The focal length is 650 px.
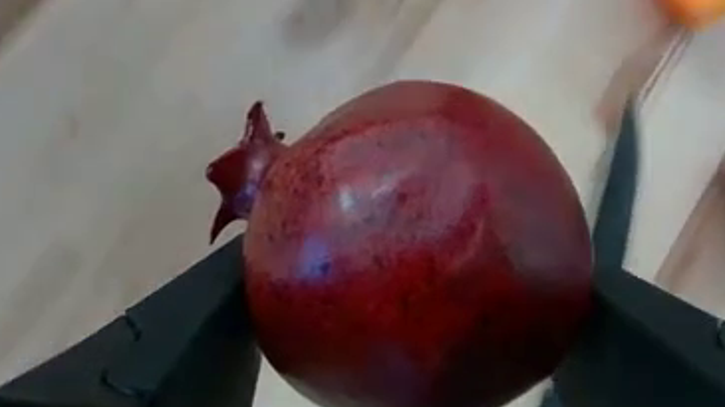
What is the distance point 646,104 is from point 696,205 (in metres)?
0.044

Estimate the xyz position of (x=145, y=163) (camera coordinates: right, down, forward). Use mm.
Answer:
(-66, -12, 193)

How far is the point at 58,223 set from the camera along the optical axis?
0.608ft

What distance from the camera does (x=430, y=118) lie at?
7.8 cm

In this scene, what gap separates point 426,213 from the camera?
0.072m

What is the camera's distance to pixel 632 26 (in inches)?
9.64

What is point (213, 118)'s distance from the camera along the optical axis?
7.83 inches

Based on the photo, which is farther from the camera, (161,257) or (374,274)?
(161,257)

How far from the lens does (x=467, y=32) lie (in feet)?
0.737

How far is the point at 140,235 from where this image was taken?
19.2 centimetres

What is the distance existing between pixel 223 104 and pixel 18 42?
0.204 feet

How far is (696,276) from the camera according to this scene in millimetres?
249

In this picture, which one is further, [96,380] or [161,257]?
[161,257]

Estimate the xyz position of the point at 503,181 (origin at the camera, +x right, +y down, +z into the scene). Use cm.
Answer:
(1.6, -0.3, 7.5)

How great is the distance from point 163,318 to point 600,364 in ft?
0.180

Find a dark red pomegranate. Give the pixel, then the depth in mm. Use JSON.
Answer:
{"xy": [422, 257], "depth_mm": 71}

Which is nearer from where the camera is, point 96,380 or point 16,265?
point 96,380

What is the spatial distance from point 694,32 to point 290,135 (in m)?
0.167
